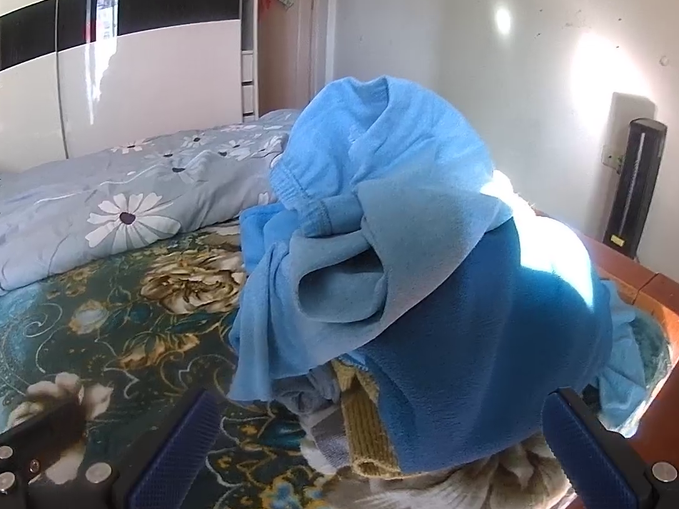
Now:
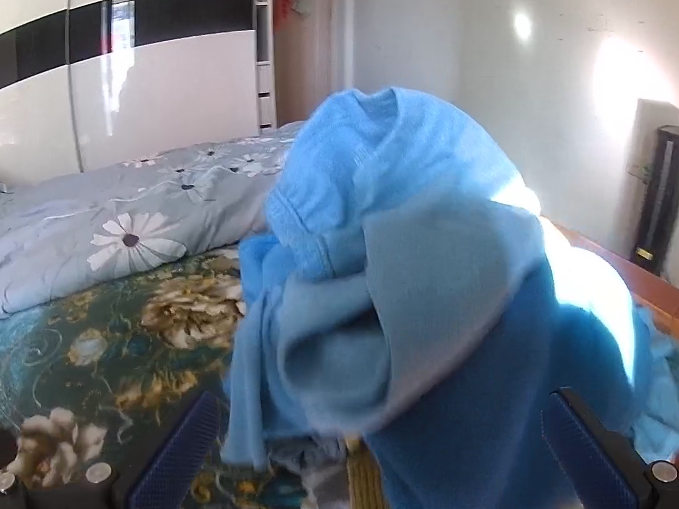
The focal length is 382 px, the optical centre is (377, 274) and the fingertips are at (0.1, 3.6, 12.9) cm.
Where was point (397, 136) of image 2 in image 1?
[386, 117]
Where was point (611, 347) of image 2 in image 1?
[572, 300]
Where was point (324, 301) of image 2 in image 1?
[328, 247]
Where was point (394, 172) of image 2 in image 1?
[384, 147]
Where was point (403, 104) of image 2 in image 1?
[393, 91]
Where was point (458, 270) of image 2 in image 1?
[439, 218]
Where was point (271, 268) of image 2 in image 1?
[273, 231]
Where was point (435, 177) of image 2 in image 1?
[418, 152]
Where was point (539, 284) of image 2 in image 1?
[506, 238]
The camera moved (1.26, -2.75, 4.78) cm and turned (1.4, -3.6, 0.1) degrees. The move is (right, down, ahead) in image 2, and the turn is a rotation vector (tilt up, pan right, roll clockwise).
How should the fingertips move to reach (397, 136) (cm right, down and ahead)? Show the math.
Same point in image 1: (386, 117)
Lens distortion: too large to triangulate
Depth ≈ 25.1 cm
Right of the camera ≈ 1.3 cm
Down from the camera ≈ -9.6 cm
Offset = (right, down, depth) - fingertips = (1.3, -9.6, 25.1) - (0.1, 3.6, 12.9) = (1.2, -13.2, 12.2) cm
Between the fingers? no
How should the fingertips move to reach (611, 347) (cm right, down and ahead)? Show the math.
Same point in image 1: (572, 300)
Lens distortion: too large to triangulate
Depth ≈ 23.7 cm
Right of the camera ≈ 17.0 cm
Down from the camera ≈ 5.3 cm
Offset = (right, down, depth) - fingertips = (17.0, 5.3, 23.7) - (0.1, 3.6, 12.9) = (16.9, 1.7, 10.8) cm
Between the fingers? no
